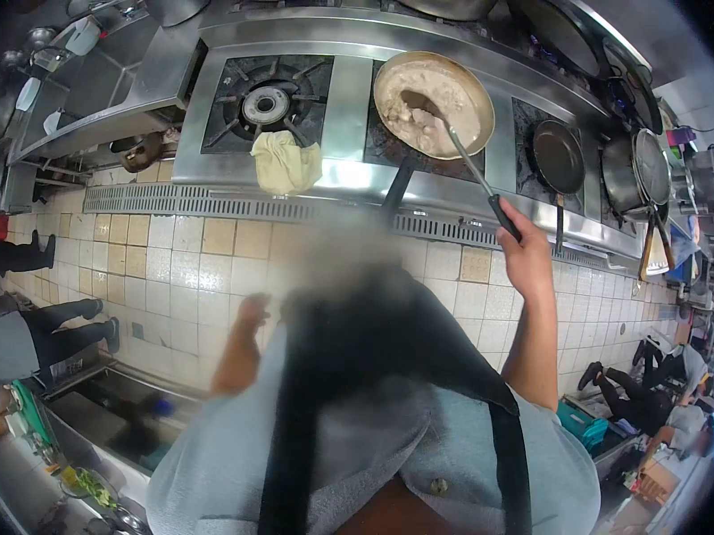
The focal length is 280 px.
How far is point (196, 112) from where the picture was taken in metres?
0.534

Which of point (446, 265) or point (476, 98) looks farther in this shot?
point (446, 265)

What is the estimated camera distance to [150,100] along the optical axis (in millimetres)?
503

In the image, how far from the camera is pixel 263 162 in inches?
22.07

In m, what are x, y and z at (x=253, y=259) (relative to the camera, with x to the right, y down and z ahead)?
(-0.538, -0.044, 1.358)

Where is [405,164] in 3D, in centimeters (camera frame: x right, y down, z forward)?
(9.7, -20.5, 51.4)

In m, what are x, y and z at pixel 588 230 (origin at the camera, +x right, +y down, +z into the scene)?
(0.794, -0.127, 0.685)

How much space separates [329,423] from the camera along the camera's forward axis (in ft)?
0.565

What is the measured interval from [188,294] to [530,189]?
5.411 ft

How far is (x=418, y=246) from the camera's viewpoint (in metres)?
1.377

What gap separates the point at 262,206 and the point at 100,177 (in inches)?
48.58

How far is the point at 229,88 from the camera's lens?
546mm

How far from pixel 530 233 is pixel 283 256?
118.9 centimetres

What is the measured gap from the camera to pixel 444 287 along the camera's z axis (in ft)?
4.554

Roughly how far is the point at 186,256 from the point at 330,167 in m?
0.946

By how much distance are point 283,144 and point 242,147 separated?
12.5cm

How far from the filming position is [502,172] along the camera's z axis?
1.999 feet

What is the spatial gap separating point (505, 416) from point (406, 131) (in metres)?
0.550

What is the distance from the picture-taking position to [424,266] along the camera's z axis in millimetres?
1386
